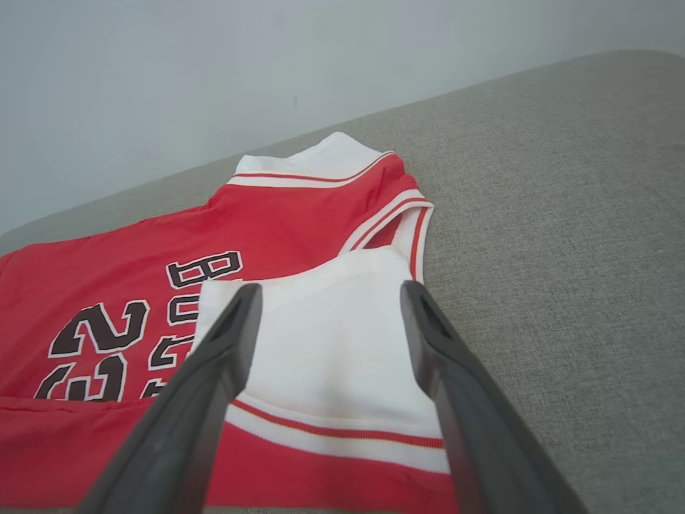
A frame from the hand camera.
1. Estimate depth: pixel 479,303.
Depth: 18.2 centimetres.
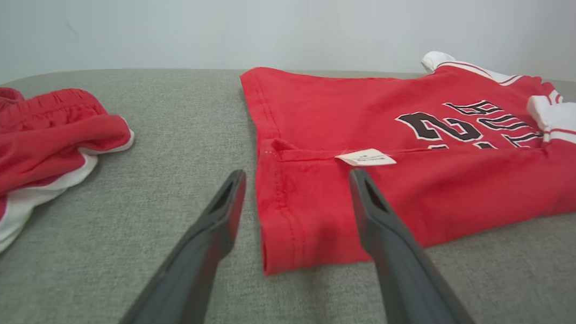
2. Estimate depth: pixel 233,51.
Depth: 48.9 centimetres.
